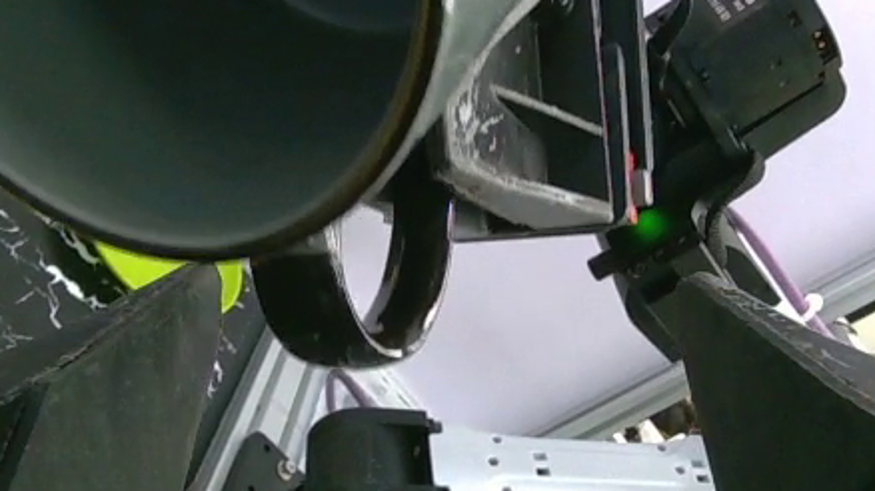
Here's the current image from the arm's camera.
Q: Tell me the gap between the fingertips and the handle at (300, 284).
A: Close to 41 mm.
